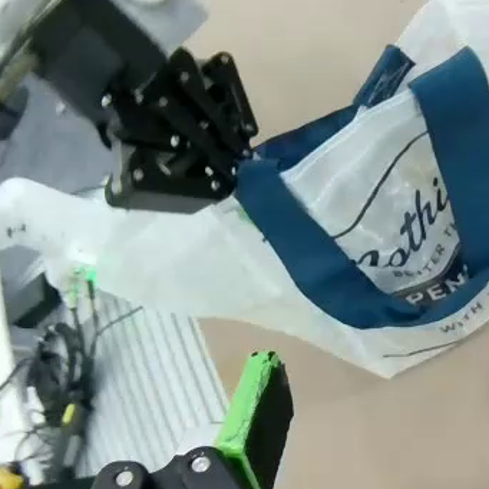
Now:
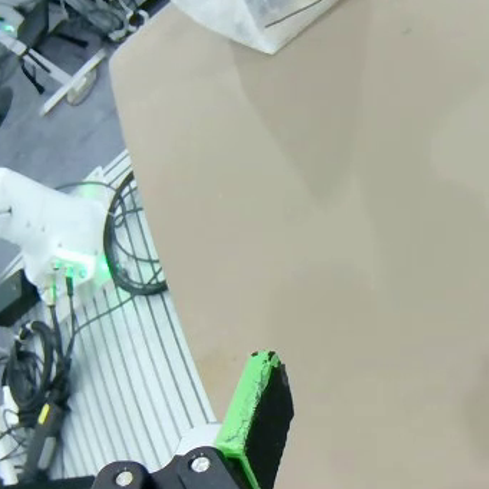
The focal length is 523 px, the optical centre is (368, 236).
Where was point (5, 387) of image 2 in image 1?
[30, 388]
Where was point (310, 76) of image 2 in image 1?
[316, 80]
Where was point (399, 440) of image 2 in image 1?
[408, 440]
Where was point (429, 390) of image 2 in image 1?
[436, 392]
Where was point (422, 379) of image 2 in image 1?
[429, 380]
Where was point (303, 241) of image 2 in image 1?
hidden
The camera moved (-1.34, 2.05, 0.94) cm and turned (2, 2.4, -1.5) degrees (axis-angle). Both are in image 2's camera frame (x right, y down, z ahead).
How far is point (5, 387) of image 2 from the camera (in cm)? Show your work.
Same point in image 1: (30, 388)
Lens distortion: too large to triangulate
Depth ~ 74.5 cm
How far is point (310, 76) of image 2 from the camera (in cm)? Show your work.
Same point in image 1: (316, 80)
Lens distortion: too large to triangulate
Depth ~ 55.9 cm
